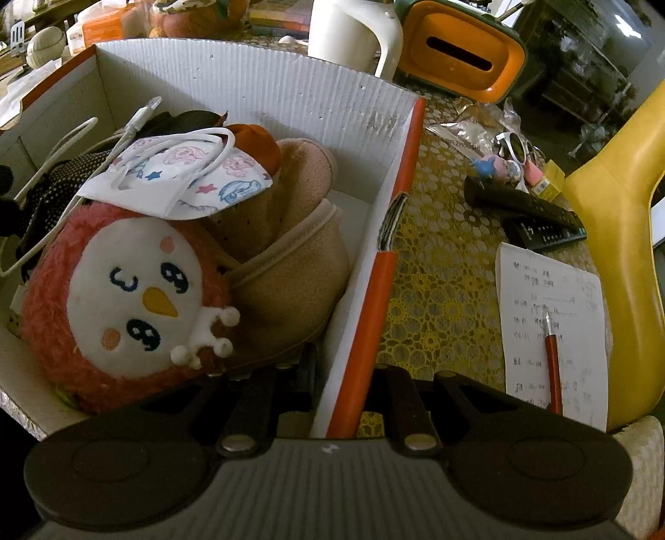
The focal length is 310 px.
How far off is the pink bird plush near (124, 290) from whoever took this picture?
about 3.6 in

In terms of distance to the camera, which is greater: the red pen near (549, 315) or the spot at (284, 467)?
the red pen near (549, 315)

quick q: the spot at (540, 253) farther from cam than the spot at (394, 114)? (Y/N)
Y

